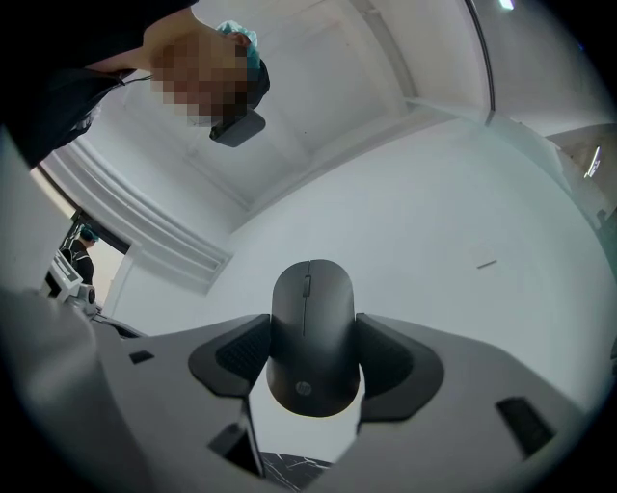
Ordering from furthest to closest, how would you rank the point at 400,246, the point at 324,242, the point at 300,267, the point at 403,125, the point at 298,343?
the point at 403,125 > the point at 324,242 > the point at 400,246 > the point at 300,267 > the point at 298,343

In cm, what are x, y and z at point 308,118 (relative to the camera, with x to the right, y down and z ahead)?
(-2.7, -153.6, 143.9)

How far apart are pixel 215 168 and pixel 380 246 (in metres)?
2.308

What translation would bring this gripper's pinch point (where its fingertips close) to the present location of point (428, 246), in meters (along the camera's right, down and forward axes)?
(0.456, -0.050, 0.363)

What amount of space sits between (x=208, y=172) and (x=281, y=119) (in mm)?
1240

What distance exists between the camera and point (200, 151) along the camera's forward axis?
4.905 feet

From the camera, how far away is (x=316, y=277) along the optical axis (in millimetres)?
99

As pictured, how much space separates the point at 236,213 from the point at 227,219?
0.200 metres

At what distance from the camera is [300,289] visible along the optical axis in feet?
0.314

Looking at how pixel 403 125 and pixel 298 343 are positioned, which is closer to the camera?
pixel 298 343

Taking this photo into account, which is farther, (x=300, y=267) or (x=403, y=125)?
(x=403, y=125)

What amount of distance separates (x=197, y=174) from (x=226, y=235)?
0.970m

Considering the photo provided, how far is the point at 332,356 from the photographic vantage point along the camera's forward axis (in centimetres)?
7.4

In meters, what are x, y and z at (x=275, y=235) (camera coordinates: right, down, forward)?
(-0.284, -0.077, 1.126)

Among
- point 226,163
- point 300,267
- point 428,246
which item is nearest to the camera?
point 300,267

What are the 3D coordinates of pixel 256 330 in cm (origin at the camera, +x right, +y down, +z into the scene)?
(-3.1, 4.8, 7.2)

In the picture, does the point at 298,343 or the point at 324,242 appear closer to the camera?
the point at 298,343

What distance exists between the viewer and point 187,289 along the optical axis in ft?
4.225

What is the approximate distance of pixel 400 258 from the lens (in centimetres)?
51.8

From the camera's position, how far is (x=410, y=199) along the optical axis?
598mm

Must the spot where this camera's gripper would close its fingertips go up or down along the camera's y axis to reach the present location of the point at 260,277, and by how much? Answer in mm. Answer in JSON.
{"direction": "down", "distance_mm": 176}

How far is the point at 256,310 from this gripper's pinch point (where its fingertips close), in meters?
0.880

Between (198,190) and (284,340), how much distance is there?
2246 mm

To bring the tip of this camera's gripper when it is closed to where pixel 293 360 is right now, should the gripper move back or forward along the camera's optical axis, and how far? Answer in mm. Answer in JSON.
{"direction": "back", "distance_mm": 33}

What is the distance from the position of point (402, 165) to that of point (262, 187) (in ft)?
6.213

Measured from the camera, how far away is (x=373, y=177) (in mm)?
803

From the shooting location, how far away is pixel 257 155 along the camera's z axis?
167.7cm
